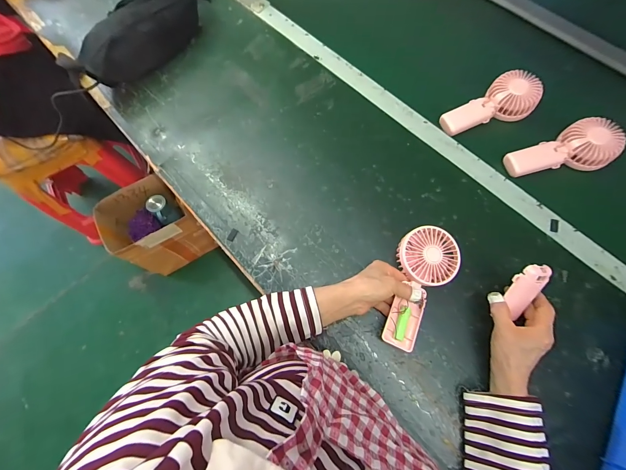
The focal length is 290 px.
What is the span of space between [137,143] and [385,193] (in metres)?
0.491

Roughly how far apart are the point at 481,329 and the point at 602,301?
198 millimetres

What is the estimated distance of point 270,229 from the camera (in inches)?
20.07

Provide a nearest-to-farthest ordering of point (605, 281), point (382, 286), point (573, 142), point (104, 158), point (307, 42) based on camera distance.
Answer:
point (382, 286) < point (605, 281) < point (573, 142) < point (307, 42) < point (104, 158)

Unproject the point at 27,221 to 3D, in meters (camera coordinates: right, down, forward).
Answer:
(-1.348, -0.066, 1.355)

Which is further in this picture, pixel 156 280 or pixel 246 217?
pixel 156 280

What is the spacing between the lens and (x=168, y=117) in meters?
0.589

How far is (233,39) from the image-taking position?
650 millimetres

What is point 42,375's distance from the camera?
3.489 feet

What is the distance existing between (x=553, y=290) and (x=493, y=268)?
0.096m

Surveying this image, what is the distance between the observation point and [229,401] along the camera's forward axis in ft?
0.671

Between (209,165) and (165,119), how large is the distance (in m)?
0.150

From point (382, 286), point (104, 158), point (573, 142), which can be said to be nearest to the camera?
point (382, 286)

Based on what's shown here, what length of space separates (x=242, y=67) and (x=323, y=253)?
1.485 feet

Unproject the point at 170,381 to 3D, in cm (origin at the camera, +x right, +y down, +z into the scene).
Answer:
(-11.8, 12.1, 23.8)

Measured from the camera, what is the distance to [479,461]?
37.5cm

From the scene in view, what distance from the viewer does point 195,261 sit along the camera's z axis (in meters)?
1.233

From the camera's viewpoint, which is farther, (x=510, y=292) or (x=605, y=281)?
(x=605, y=281)

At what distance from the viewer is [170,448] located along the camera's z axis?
0.161 metres

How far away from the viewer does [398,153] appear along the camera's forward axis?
0.539 meters

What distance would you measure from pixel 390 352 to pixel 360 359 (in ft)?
0.155

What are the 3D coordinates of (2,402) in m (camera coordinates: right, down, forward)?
(-1.085, 0.583, 1.006)

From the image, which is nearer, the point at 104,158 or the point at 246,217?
the point at 246,217
